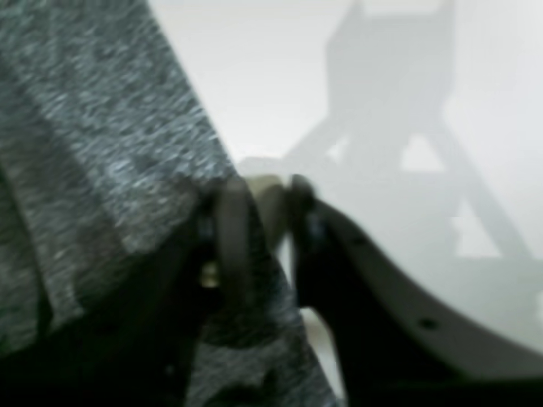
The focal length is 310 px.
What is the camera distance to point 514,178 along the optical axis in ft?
0.33

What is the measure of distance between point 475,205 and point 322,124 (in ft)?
0.19

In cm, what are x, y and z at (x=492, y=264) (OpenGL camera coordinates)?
(7.9, -2.2, -11.2)

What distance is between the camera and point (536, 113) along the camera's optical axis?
0.313 ft

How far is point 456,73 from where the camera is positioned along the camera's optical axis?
0.10m

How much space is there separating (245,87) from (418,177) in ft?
0.21

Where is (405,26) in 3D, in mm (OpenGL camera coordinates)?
(40, 54, -94)

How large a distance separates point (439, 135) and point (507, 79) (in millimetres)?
24

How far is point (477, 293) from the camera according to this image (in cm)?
11.5

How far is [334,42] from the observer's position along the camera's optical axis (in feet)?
0.32

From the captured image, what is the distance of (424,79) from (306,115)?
3.8 cm

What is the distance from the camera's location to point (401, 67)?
9.7 cm

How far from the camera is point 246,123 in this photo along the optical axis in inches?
4.15

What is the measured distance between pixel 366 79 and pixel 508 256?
0.08 meters

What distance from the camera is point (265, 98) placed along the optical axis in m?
0.10

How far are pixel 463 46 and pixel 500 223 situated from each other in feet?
0.19

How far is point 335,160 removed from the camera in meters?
0.11

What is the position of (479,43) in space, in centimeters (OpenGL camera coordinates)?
(6.2, 4.8, -9.3)
